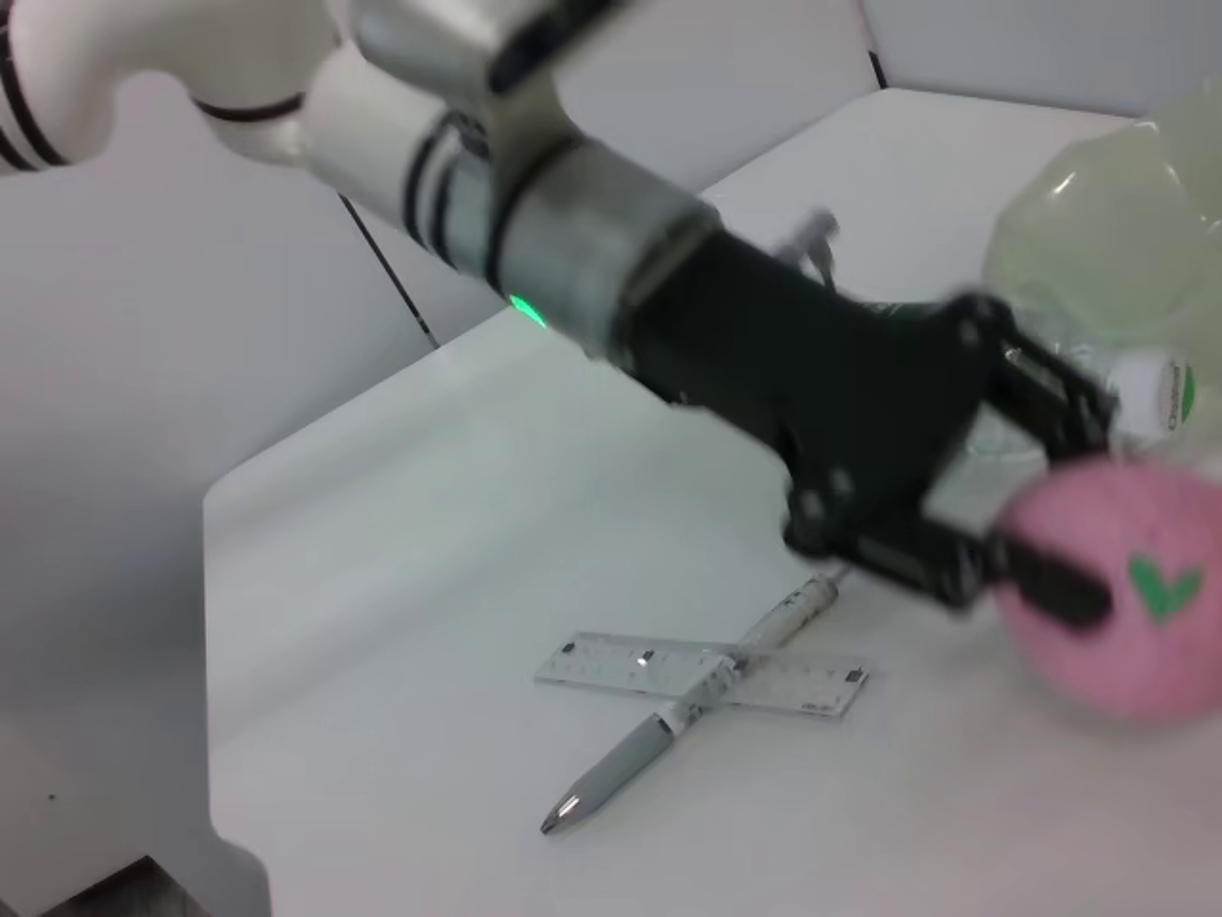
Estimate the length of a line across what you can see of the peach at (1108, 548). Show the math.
Physical size ≈ 6.4 cm
Endpoints: (1108, 461), (1108, 709)
Size in the image = 709 - 461 = 248 px
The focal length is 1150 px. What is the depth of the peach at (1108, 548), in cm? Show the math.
Distance = focal length * physical size / size in the image = 1150 * 6.4 / 248 = 29.7 cm
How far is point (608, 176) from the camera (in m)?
0.33
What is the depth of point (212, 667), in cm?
61.4
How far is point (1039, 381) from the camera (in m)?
0.33
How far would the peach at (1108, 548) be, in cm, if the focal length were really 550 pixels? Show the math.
Distance = focal length * physical size / size in the image = 550 * 6.4 / 248 = 14.2 cm
